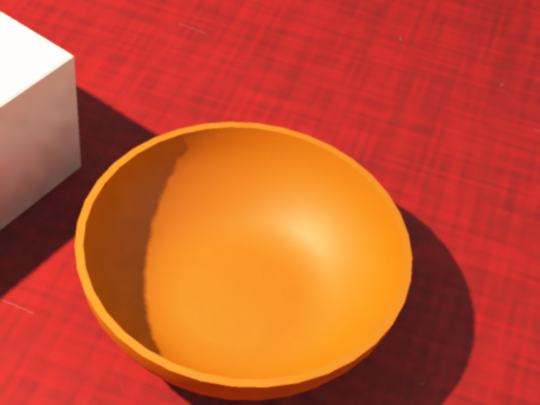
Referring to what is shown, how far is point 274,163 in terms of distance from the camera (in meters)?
0.412

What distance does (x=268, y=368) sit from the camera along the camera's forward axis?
0.370 metres

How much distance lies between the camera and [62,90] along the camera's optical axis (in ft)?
1.282

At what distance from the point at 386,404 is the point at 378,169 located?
0.123m

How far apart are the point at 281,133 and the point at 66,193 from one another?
0.321 feet

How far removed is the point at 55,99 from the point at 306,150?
0.104m

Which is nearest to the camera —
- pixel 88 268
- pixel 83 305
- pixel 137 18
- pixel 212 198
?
pixel 88 268

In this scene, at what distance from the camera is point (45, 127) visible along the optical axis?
15.53 inches

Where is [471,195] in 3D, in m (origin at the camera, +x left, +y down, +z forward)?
(-0.092, -0.003, 0.447)

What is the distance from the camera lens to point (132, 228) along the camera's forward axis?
394 millimetres

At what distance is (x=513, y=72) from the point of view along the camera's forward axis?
1.665 ft

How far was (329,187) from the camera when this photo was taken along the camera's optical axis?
1.334ft

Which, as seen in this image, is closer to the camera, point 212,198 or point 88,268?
point 88,268

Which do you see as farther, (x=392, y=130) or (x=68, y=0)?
(x=68, y=0)

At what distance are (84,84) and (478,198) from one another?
19.3 centimetres

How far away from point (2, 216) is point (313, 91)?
165 mm

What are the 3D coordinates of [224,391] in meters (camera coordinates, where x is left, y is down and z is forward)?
(0.015, 0.063, 0.328)

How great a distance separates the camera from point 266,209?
415 millimetres

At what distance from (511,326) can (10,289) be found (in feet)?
0.664

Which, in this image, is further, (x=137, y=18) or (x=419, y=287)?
(x=137, y=18)

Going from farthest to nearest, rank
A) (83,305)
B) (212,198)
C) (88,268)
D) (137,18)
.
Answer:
(137,18)
(212,198)
(83,305)
(88,268)

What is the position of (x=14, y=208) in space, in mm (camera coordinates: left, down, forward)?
(106, 3, 406)

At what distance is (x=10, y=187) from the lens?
1.298ft
